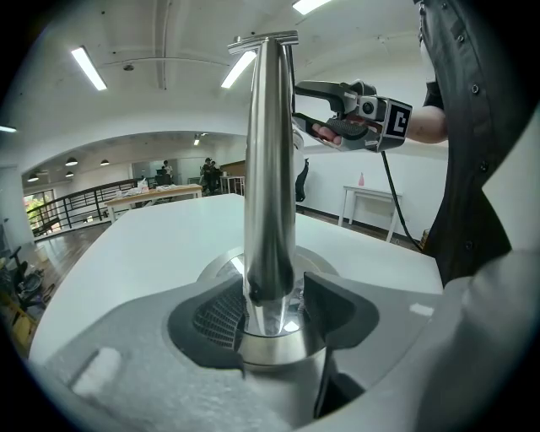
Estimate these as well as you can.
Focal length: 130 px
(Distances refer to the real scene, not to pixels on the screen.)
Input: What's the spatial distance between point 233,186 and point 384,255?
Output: approx. 5.27 metres
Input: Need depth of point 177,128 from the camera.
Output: approx. 2.56 metres
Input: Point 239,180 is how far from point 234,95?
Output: approx. 2.89 metres
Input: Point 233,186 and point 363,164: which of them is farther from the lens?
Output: point 233,186
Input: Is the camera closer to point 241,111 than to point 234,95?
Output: no
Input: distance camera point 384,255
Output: approx. 0.22 metres
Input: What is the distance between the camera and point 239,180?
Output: approx. 4.73 metres
